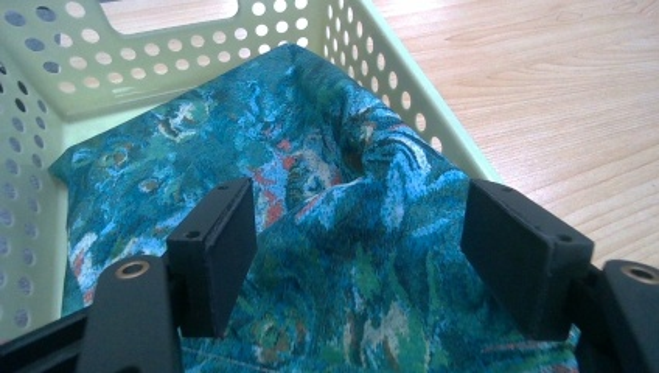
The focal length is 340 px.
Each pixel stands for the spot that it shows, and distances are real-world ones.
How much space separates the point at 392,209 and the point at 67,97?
0.236 m

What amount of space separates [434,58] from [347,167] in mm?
187

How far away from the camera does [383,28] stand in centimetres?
17.3

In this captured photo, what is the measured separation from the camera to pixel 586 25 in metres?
0.327

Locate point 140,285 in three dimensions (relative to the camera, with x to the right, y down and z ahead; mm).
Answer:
(-35, 18, 62)

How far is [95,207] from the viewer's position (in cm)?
16.4

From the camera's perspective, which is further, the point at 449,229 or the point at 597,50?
the point at 597,50

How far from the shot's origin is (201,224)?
7.4 centimetres

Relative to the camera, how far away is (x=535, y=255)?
7.0cm

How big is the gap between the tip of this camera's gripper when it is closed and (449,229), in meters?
0.033

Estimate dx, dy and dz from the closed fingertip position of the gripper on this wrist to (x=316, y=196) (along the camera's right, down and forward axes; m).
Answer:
(-0.015, -0.003, 0.012)

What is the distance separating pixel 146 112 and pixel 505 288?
0.205 m

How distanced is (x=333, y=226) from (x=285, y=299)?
3.2cm

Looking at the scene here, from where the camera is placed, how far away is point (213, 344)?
0.118 metres

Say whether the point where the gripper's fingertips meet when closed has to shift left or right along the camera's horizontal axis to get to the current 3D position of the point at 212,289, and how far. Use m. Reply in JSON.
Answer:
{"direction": "left", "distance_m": 0.035}

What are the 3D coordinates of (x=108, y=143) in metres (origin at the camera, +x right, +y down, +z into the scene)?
(-0.122, -0.023, 0.185)

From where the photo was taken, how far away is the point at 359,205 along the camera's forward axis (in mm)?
113

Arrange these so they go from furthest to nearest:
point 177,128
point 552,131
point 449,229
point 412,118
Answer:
1. point 552,131
2. point 177,128
3. point 412,118
4. point 449,229

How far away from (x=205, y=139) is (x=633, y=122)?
1.036 ft

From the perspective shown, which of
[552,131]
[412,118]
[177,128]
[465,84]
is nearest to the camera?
[412,118]

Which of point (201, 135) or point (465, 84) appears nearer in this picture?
point (201, 135)

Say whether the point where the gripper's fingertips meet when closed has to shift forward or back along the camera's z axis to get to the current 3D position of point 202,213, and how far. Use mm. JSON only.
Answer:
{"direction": "back", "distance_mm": 34}

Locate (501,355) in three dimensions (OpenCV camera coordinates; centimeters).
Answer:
(5.3, 5.2, 10.1)

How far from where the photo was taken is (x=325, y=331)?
112 mm

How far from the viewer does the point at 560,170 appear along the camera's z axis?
0.234 m

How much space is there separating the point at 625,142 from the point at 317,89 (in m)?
0.240

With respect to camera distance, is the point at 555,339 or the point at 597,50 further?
the point at 597,50
